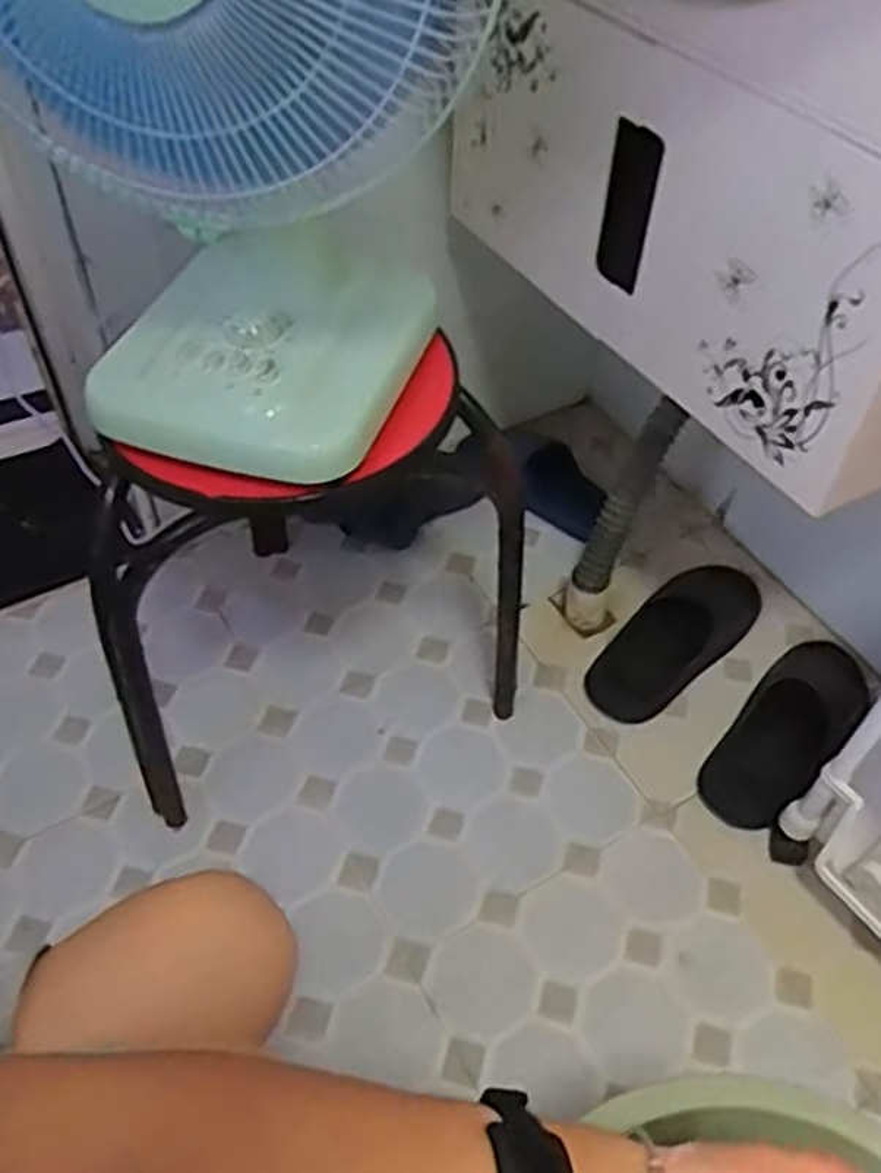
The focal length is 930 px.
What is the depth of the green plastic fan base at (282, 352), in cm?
68.9
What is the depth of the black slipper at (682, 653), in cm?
106.2
